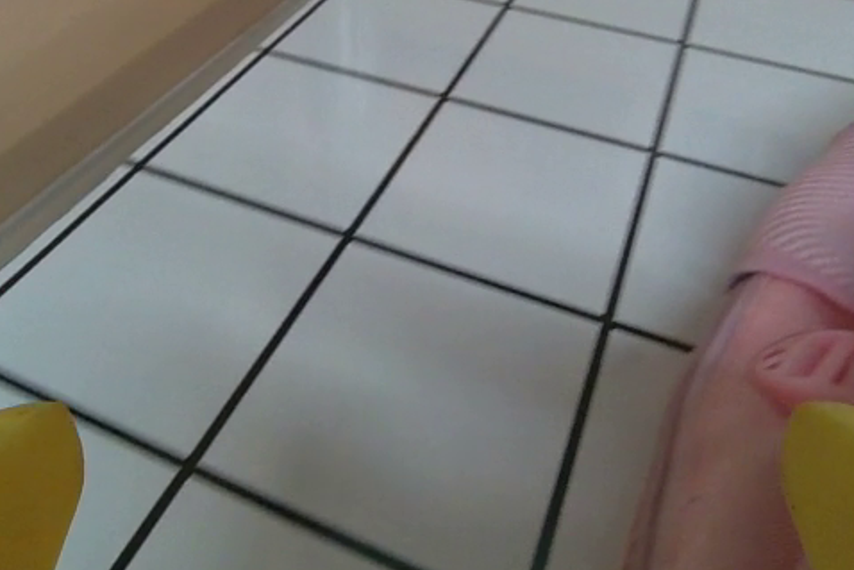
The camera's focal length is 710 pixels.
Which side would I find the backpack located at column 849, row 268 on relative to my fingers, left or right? right
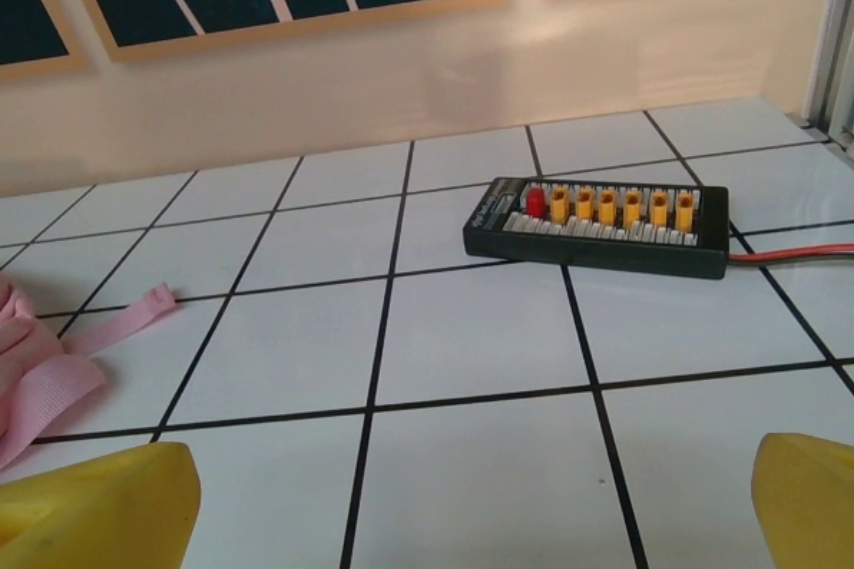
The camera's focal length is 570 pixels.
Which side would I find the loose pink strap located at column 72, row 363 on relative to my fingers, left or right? left
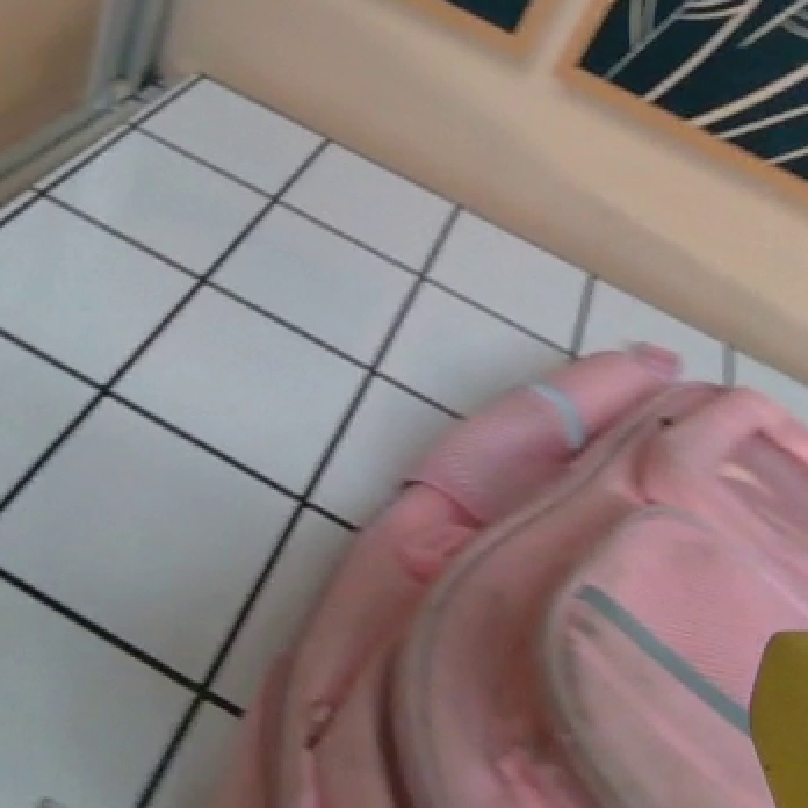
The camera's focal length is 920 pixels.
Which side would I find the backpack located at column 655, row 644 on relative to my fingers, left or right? right
